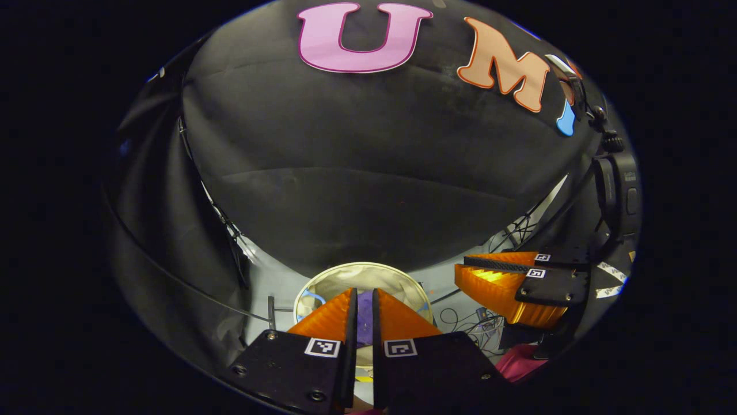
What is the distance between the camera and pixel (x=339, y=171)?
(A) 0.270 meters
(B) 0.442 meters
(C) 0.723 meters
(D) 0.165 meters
B
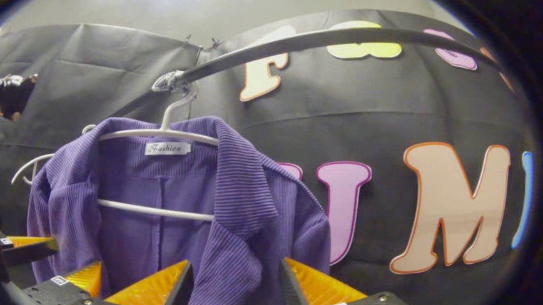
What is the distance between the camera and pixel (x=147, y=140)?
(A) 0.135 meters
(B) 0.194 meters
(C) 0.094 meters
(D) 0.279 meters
B
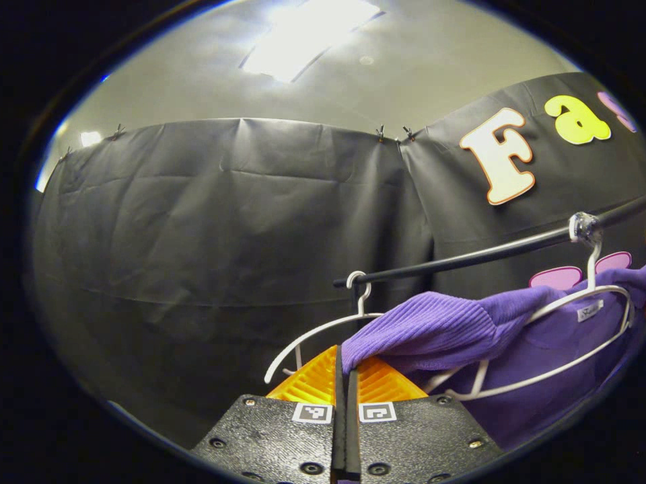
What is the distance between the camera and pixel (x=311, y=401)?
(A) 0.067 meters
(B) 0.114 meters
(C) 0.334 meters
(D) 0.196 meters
A
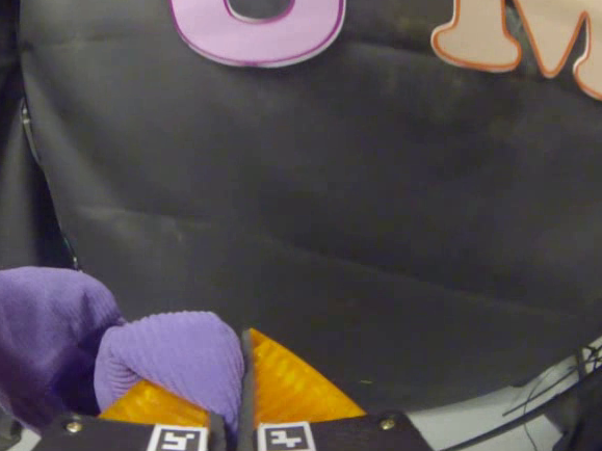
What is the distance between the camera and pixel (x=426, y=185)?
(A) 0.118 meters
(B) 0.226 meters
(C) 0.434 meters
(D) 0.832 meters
C
